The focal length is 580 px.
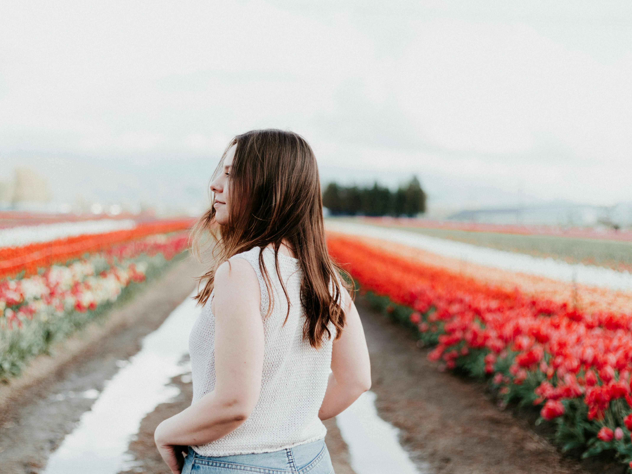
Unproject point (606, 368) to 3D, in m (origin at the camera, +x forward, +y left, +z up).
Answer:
(3.81, -1.85, -0.84)

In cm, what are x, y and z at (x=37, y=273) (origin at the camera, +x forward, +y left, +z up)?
(922, 454, -60)

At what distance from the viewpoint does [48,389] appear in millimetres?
5561

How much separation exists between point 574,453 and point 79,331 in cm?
621

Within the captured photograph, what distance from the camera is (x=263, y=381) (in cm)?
131

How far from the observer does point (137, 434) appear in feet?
14.7

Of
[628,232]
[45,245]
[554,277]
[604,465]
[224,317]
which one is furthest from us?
[45,245]

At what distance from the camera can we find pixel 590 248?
26.0ft

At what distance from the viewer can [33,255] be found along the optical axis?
985cm

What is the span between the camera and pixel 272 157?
133cm

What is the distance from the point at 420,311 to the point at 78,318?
15.7 ft

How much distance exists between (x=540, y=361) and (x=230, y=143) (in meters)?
4.17

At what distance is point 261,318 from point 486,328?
551 centimetres

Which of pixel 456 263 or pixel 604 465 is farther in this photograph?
pixel 456 263

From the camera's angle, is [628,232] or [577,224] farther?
[577,224]

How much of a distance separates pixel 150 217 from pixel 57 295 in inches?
1431

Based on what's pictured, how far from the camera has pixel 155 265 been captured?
1416 cm

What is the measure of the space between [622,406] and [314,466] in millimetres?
3211

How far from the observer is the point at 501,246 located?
15.7 m

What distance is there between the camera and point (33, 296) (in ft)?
24.3

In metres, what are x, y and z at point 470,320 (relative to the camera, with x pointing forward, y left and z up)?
(6.49, -1.70, -0.92)

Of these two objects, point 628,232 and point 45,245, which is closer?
point 628,232

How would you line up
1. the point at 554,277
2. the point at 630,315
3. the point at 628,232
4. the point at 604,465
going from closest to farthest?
the point at 604,465 < the point at 630,315 < the point at 628,232 < the point at 554,277
